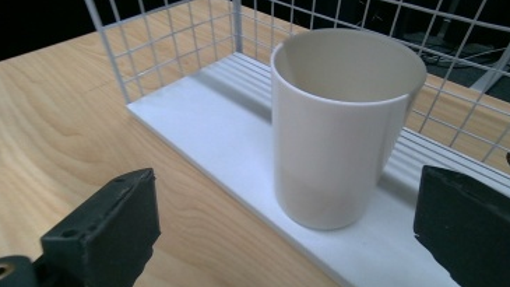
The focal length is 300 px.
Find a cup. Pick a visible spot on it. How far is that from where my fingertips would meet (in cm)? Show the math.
Where the fingertips would meet: at (284, 175), depth ≈ 11.2 cm
Cup: at (340, 122), depth ≈ 12.9 cm
Forward = object depth − fingertip depth = 12.9 − 11.2 = 1.7 cm
Right of the fingertips ≈ 2.5 cm
Down from the fingertips ≈ -2.1 cm
Total distance = √(forward² + right² + down²) = √(1.7² + 2.5² + (-2.1)²) = 3.7 cm
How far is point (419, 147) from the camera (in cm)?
25.3
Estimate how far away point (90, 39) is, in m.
0.439
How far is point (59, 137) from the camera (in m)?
0.289
